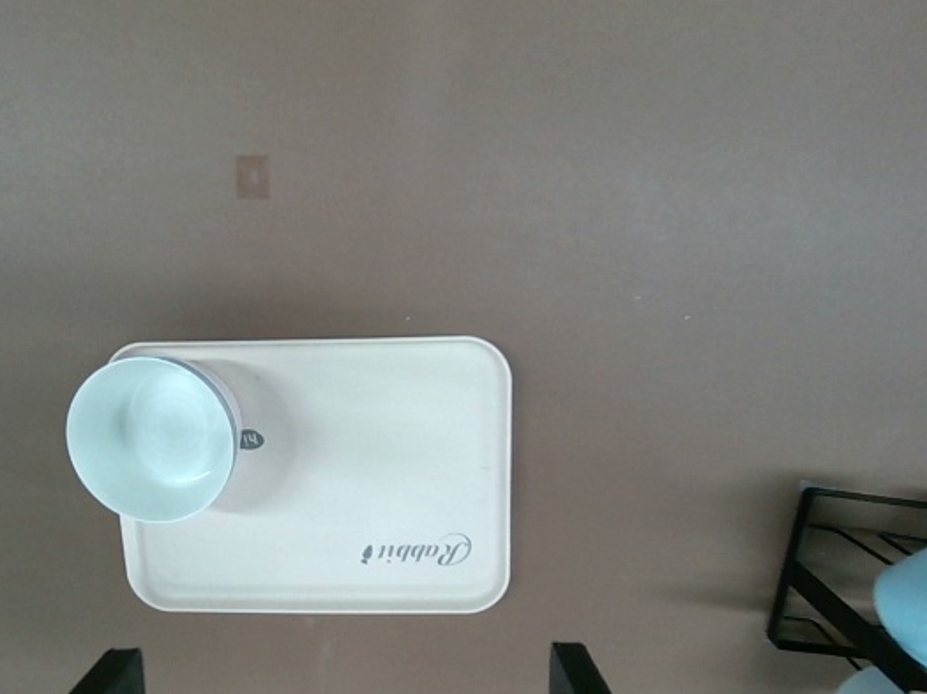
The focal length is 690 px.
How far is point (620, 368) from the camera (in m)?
0.500
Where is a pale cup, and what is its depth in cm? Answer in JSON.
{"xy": [156, 435], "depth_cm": 51.6}
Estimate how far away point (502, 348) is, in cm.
50.2
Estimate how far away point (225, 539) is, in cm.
54.7
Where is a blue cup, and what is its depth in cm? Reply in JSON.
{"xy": [910, 647], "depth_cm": 39.9}
